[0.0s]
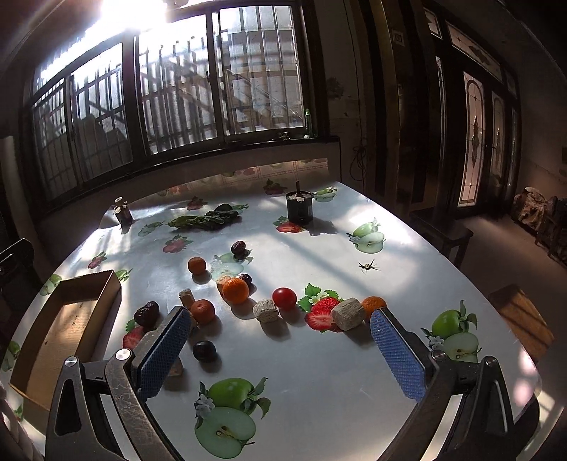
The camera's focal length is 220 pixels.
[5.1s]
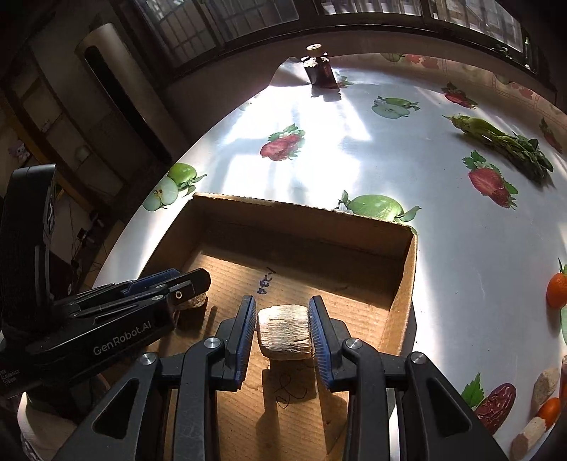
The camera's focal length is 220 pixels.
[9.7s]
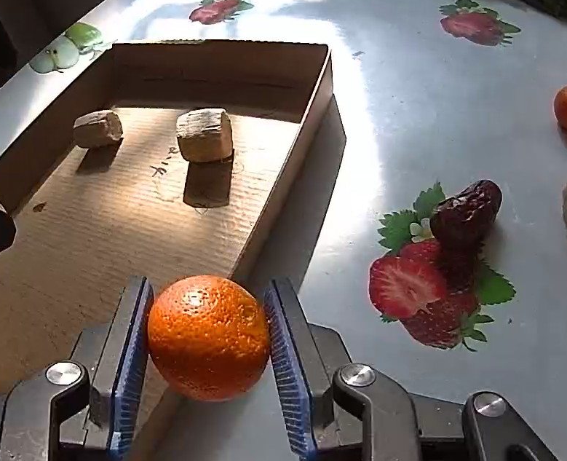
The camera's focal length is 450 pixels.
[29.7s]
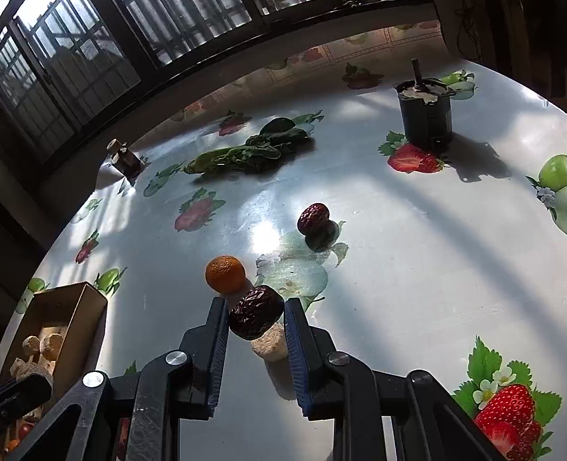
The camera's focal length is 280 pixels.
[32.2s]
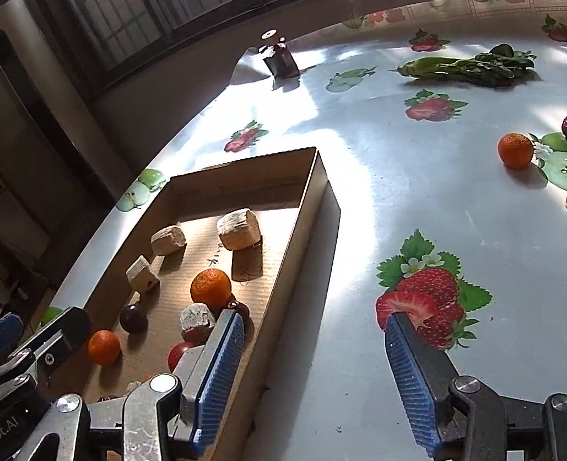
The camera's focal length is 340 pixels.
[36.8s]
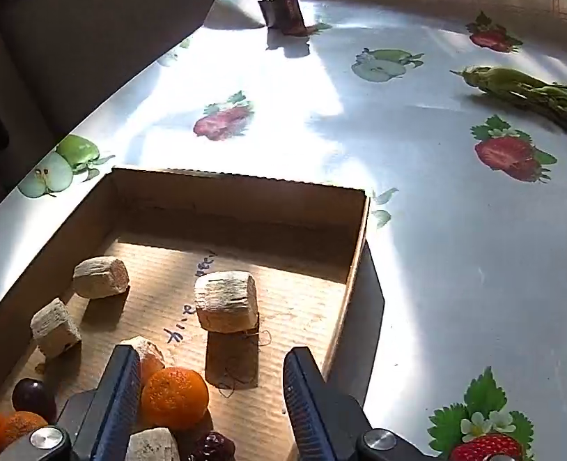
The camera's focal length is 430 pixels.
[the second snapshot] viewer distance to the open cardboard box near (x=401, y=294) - 112 mm
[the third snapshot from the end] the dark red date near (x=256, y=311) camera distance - 114 mm
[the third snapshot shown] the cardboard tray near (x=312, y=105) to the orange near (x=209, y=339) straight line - 188 mm
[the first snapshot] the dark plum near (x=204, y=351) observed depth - 210 mm
